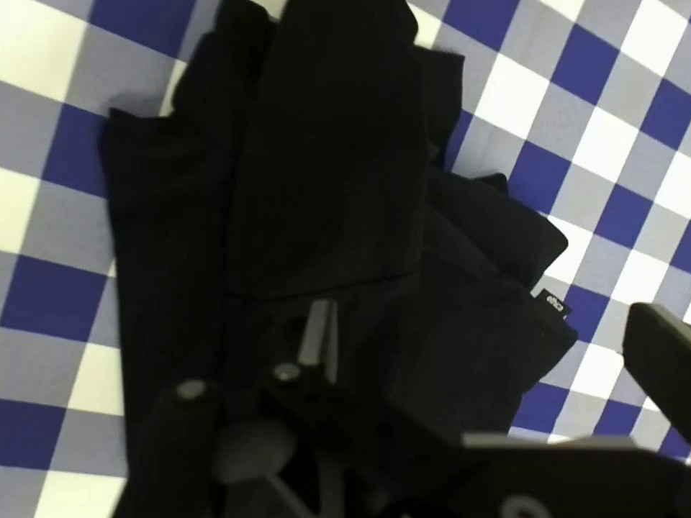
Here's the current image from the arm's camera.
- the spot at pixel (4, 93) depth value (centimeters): 27.4
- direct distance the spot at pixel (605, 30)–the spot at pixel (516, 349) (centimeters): 22.7
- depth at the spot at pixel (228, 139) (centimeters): 29.0
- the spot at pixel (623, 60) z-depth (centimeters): 35.5
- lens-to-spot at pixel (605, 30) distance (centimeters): 34.6
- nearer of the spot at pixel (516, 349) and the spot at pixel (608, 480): spot at pixel (608, 480)
